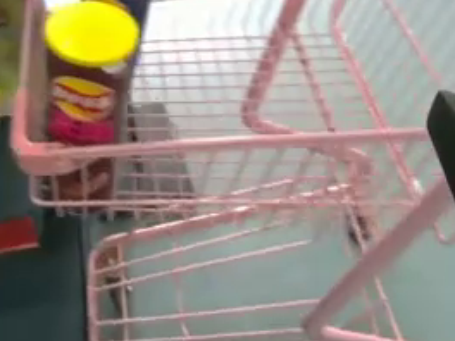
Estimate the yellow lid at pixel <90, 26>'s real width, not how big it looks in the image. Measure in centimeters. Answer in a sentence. It measures about 6.7cm.
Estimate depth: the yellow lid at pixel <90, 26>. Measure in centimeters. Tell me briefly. 41.8cm from the camera.
